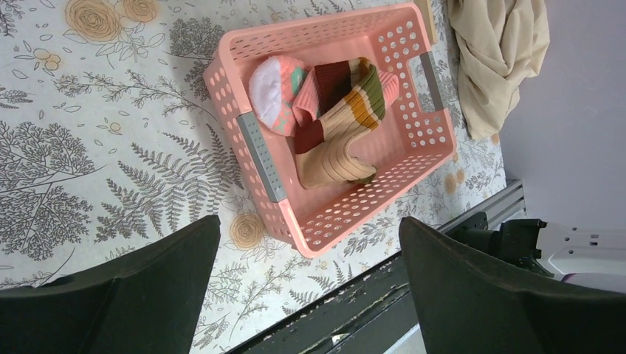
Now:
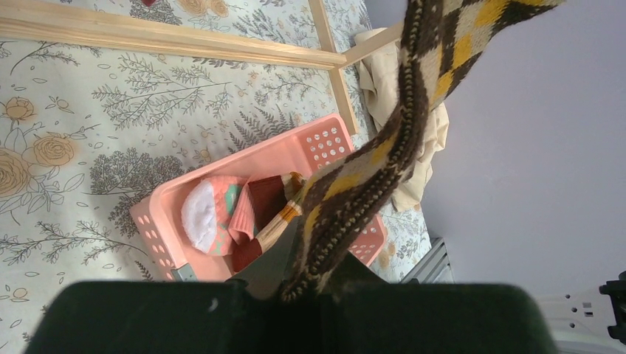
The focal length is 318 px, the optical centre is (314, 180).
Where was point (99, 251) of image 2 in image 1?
[176, 107]
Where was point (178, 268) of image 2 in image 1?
[242, 113]
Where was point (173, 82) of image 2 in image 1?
out of view
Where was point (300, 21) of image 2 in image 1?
out of view
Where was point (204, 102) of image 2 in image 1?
out of view
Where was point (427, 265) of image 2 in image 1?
[498, 203]
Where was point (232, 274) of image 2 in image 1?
[293, 157]
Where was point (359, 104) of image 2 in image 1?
[440, 15]
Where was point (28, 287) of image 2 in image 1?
[121, 124]
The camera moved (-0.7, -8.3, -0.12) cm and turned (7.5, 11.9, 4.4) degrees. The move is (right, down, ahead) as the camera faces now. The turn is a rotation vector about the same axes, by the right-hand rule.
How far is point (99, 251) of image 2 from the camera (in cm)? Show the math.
Match in image 1: (176, 107)
Lens distortion: small
With the camera's turn undone = (176, 107) rotated by (-7.5, -11.9, -4.4) degrees = (88, 158)
Disparity in y = 158 - 251 = -93 px
Pixels from centre = 158 - 180 = -22 px
Depth = (focal length × move down - pixels from centre × move ahead) / disparity = (318 × (-8.3) - (-22) × (-0.12)) / (-93) = (-2639.4 - 2.64) / (-93) = -2642.04 / (-93) = 28.4 cm
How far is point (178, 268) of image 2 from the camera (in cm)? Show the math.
Match in image 1: (242, 113)
Lens distortion: small
With the camera's turn undone = (242, 113) rotated by (-7.5, -11.9, -4.4) degrees = (166, 161)
Disparity in y = 161 - 268 = -107 px
Pixels from centre = 161 - 180 = -19 px
Depth = (focal length × move down - pixels from centre × move ahead) / disparity = (318 × (-8.3) - (-19) × (-0.12)) / (-107) = (-2639.4 - 2.28) / (-107) = -2641.68 / (-107) = 24.7 cm
